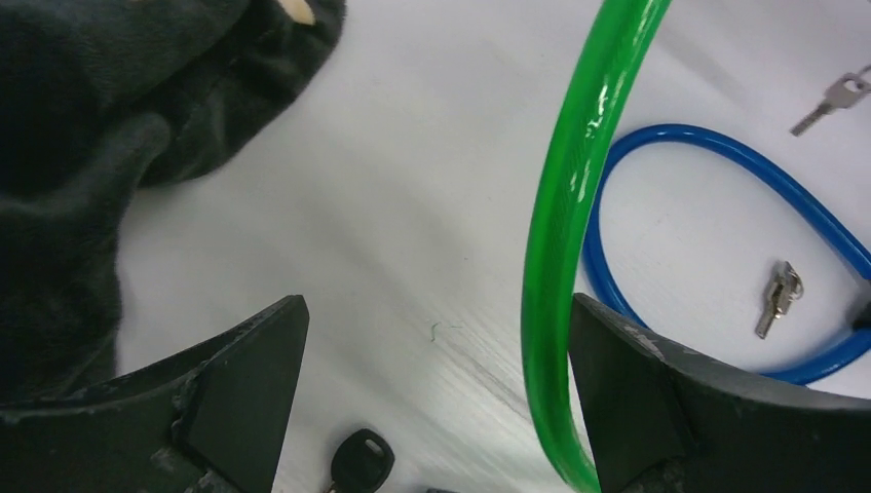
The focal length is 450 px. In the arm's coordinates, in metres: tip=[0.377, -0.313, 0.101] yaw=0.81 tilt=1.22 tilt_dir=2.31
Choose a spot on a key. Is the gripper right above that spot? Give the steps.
Key: at (361, 466)
Going straight down, the gripper lands at: (406, 337)
Error right in the picture ≈ -0.021 m
Error up in the picture ≈ -0.060 m
Picture right, in the arm's axes = (cos(yaw), sin(yaw)) = (cos(0.81), sin(0.81)) = (0.689, 0.724)
Picture up, in the arm's axes = (-sin(yaw), cos(yaw)) = (-0.724, 0.689)
Move = error right · picture right + error up · picture up = -0.021 · (0.689, 0.724) + (-0.060) · (-0.724, 0.689) = (0.029, -0.057) m
New position = tip + move = (0.377, -0.313) + (0.029, -0.057) = (0.406, -0.370) m
Length of the move = √(0.029² + (-0.057)²) = 0.064 m
Lined up (within 0.02 m)? 0.064 ≥ 0.02, so no
